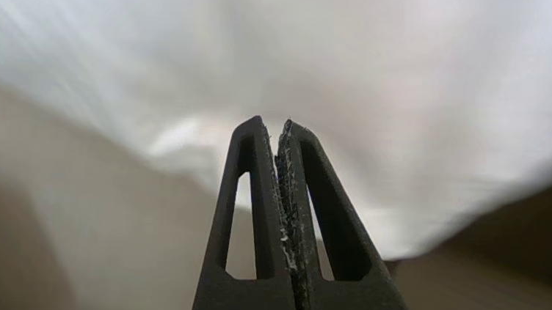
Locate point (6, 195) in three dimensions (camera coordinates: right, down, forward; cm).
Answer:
(-36.1, 5.4, 61.1)

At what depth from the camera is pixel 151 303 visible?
0.68 metres

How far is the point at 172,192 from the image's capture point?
0.68 metres

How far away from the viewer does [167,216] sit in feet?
2.22

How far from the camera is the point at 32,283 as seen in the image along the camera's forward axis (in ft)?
2.07

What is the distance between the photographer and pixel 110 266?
25.92 inches

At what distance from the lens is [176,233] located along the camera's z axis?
0.68 metres

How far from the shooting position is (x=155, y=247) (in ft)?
2.21

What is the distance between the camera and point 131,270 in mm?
667

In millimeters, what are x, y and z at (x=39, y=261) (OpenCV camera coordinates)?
(-327, 148, 632)

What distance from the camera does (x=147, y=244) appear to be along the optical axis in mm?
671

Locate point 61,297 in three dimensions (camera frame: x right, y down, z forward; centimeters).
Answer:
(-30.1, 20.0, 64.3)
